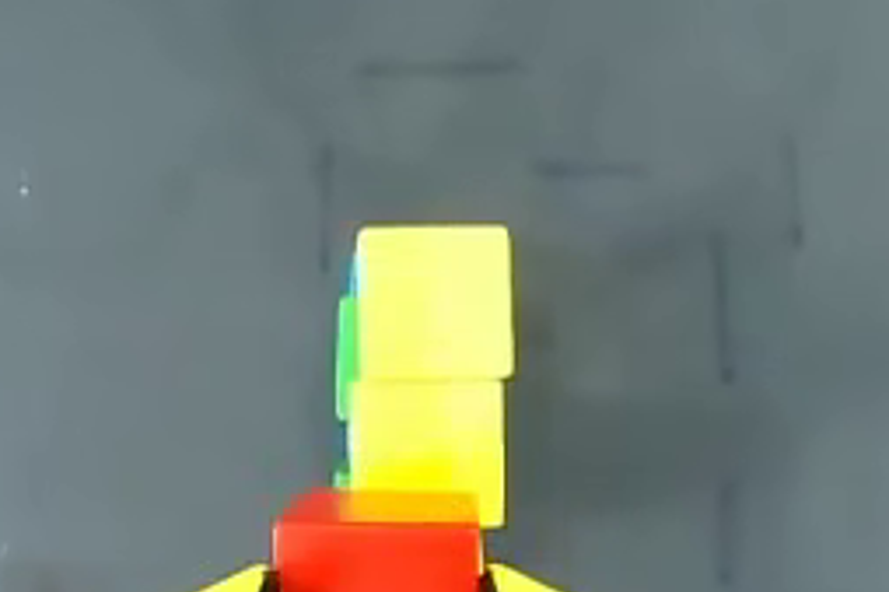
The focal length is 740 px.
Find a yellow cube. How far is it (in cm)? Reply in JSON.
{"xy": [432, 281], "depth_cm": 14.4}
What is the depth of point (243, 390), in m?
0.232
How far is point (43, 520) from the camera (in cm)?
23.0
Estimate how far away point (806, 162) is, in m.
0.233
